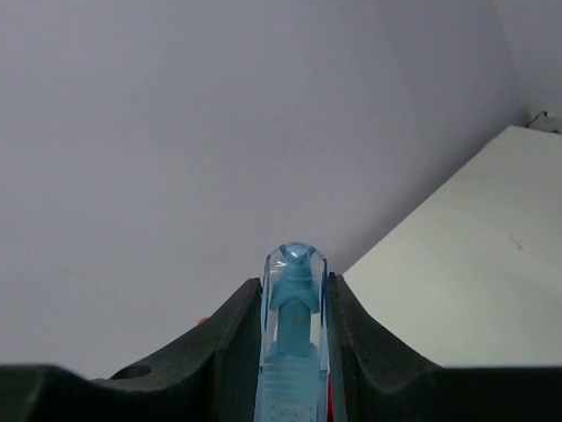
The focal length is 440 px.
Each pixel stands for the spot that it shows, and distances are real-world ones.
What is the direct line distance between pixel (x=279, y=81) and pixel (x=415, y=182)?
19.0 cm
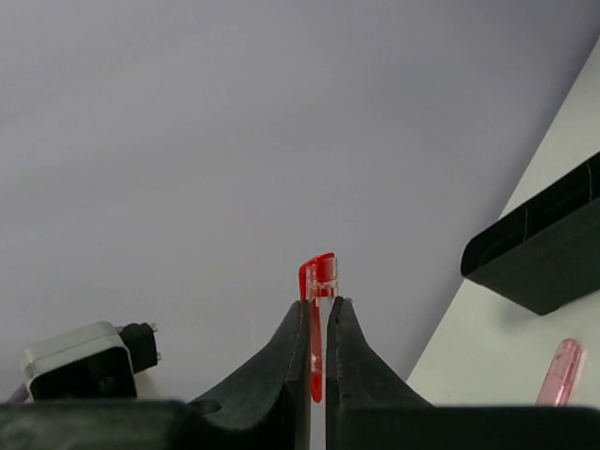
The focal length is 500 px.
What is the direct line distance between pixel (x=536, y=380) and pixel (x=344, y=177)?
34.3 cm
